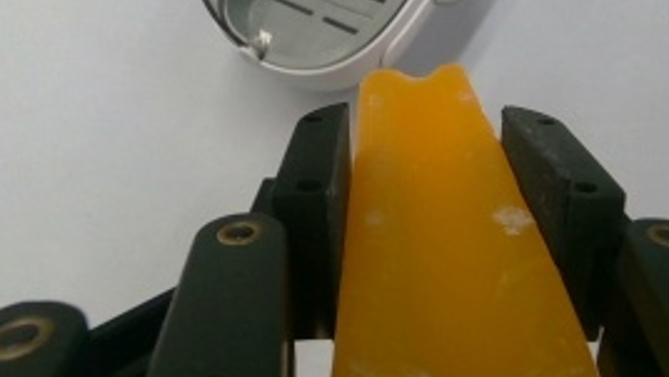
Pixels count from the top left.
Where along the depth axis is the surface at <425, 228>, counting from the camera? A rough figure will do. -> Roughly 4 inches from the viewpoint.
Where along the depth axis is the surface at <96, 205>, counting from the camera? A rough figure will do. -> Roughly 10 inches from the viewpoint.
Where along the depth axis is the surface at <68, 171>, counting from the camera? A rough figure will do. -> Roughly 10 inches from the viewpoint.
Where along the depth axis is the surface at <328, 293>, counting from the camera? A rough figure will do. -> Roughly 3 inches from the viewpoint.
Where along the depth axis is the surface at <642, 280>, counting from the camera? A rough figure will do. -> Roughly 3 inches from the viewpoint.
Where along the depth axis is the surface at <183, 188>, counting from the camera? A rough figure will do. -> Roughly 10 inches from the viewpoint.
